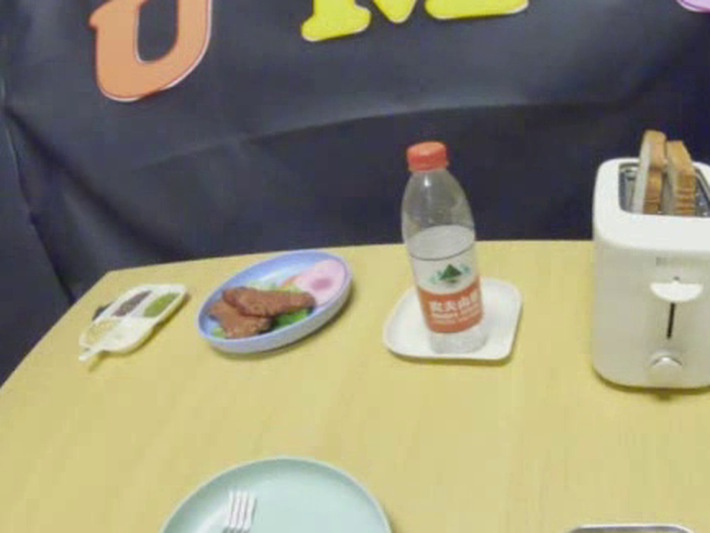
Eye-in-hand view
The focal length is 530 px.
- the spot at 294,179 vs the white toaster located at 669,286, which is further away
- the spot at 294,179
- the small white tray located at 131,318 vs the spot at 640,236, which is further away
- the small white tray located at 131,318
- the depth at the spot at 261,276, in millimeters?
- 745 mm
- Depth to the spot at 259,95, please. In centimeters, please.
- 85.4 cm
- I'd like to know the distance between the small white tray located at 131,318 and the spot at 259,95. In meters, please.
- 0.442 m
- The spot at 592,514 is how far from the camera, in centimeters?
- 30.3 cm
